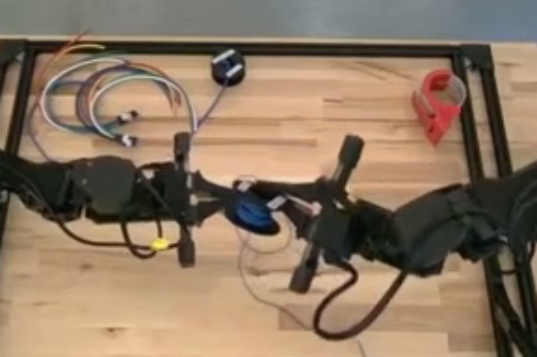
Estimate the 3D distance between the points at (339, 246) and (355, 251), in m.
0.05
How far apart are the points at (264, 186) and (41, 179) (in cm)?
30.5
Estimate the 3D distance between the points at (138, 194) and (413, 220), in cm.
38.3
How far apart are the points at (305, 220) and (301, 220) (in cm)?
0.6
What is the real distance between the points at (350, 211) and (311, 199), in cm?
6.7
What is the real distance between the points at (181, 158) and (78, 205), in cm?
15.7
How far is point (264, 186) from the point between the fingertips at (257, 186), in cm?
1.2
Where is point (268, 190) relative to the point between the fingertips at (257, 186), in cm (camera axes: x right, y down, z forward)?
1.2, 0.3, -1.1
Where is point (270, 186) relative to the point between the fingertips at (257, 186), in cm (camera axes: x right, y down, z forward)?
1.4, -0.1, -1.1
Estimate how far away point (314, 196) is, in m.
0.63
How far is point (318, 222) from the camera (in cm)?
65.1
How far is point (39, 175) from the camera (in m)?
0.77
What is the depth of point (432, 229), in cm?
54.2
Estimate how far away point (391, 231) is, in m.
0.62
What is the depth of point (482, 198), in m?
0.63
